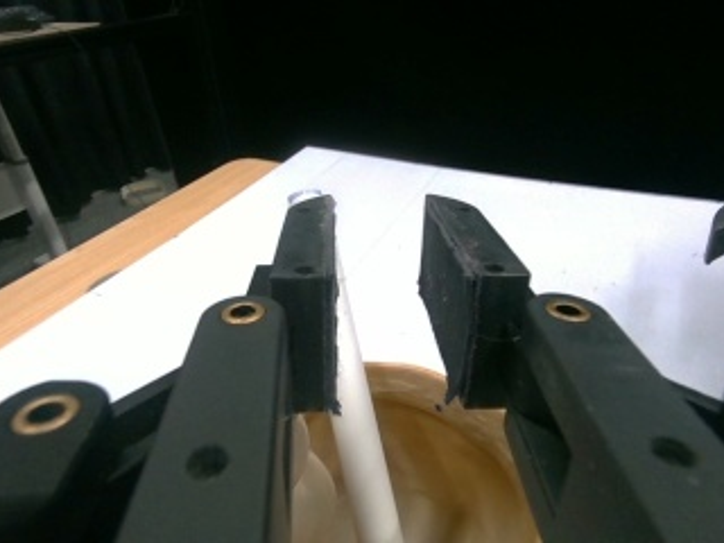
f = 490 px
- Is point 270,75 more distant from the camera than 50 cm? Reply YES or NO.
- YES
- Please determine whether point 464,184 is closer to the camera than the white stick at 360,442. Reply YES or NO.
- NO
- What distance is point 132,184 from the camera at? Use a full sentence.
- The camera depth at point 132,184 is 203.9 cm.
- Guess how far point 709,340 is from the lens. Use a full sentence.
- The estimated depth of point 709,340 from the camera is 26.6 cm.
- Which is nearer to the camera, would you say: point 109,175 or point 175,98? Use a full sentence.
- Measured from the camera, the closer of point 109,175 and point 175,98 is point 175,98.
